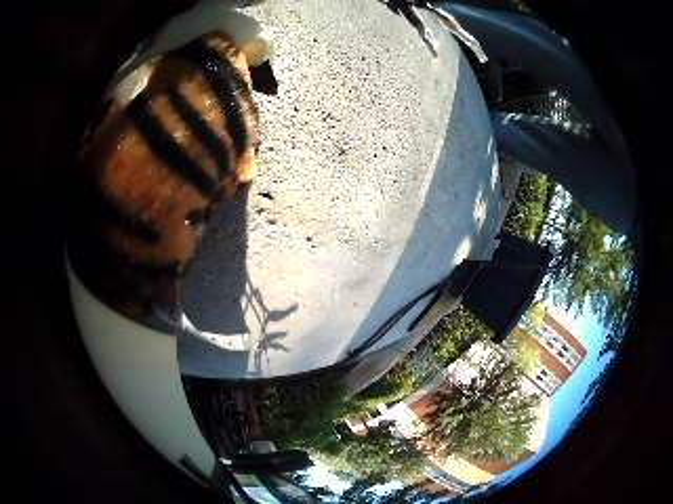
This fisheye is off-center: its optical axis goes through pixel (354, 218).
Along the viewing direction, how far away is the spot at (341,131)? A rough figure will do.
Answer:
Somewhere near 0.09 meters.
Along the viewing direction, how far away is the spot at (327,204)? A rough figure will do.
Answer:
Somewhere near 0.11 meters.
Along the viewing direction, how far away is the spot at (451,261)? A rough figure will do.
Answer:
Somewhere near 0.29 meters.
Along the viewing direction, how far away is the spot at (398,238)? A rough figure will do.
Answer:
Somewhere near 0.16 meters.
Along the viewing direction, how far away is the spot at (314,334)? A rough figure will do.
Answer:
Somewhere near 0.17 meters.
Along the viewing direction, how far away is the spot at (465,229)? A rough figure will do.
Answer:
Somewhere near 0.27 meters.
